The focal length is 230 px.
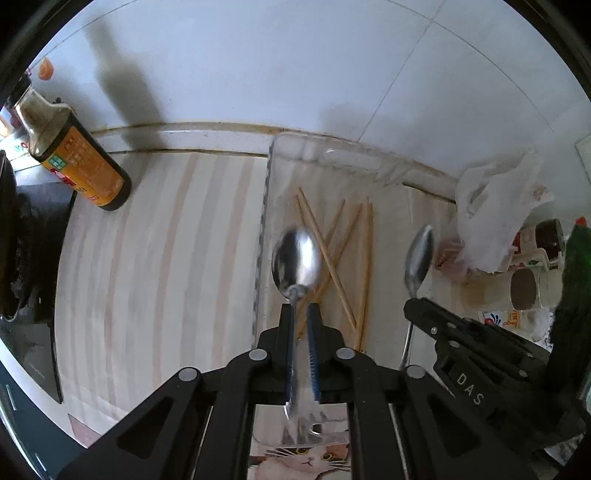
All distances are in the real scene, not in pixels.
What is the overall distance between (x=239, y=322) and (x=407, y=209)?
0.879 feet

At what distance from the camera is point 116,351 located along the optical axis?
0.669 ft

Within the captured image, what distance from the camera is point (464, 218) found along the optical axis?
232mm

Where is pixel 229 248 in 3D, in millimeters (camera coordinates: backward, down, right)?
(-254, -3, -78)

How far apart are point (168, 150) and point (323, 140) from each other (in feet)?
0.72

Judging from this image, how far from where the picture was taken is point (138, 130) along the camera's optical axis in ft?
0.74

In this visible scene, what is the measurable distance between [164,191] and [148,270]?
0.345 ft

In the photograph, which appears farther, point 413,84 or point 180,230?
point 180,230

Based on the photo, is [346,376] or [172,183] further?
[172,183]

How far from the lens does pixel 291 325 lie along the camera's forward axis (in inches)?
3.83

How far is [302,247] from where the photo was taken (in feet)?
0.42

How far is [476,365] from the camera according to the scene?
7.0cm

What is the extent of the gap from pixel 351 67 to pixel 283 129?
0.12 metres

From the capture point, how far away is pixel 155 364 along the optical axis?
0.695ft

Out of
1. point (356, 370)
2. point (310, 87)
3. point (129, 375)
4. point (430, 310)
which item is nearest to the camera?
point (356, 370)

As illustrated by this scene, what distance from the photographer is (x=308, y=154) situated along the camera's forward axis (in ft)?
0.90

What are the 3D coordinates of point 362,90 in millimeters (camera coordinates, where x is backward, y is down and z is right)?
(-173, -155, 62)

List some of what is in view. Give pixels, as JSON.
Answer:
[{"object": "clear smooth plastic tray", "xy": [266, 230]}]
